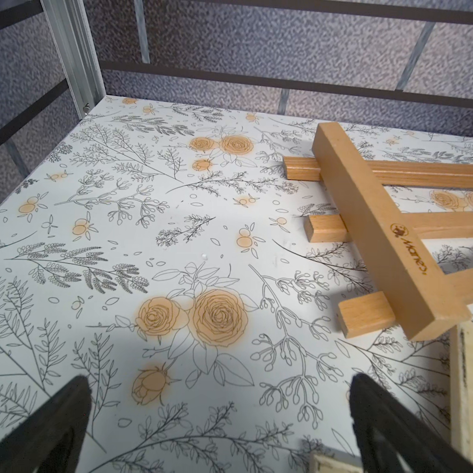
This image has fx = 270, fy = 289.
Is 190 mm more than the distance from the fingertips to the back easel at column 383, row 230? Yes
